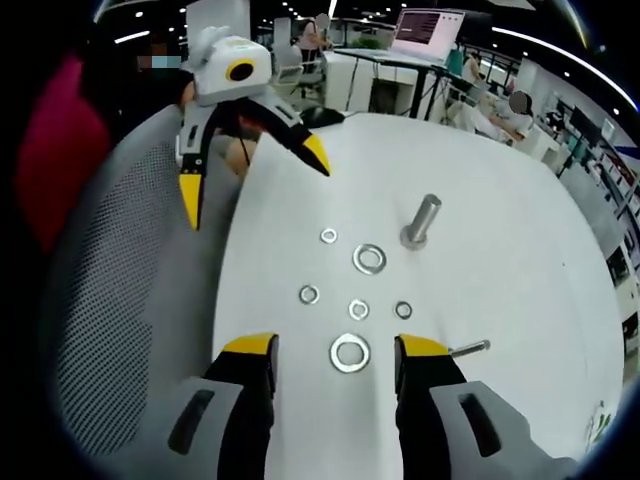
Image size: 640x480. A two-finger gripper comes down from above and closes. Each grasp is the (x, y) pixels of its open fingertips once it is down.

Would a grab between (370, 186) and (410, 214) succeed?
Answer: No

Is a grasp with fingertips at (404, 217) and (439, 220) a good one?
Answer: Yes

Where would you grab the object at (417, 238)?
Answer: [[400, 213], [443, 230]]

